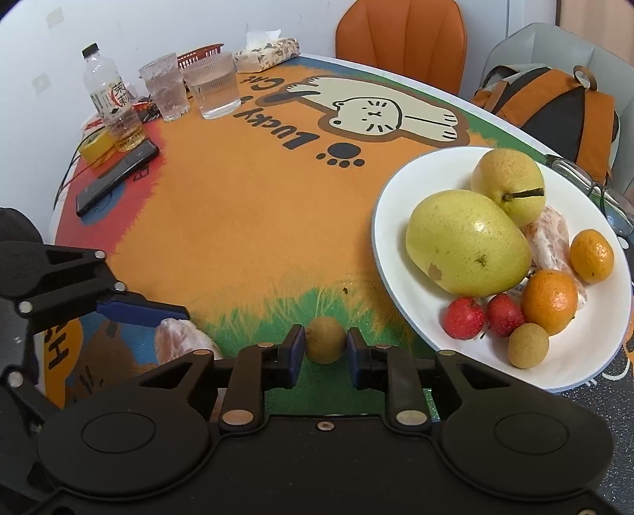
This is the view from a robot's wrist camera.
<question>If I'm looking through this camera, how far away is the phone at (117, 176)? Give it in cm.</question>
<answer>34.7</answer>
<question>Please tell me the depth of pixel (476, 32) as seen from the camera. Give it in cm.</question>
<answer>65.1</answer>
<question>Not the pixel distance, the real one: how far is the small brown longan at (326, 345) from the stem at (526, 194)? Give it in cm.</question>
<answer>15.0</answer>
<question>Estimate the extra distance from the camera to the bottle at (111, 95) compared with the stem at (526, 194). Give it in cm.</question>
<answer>19.1</answer>
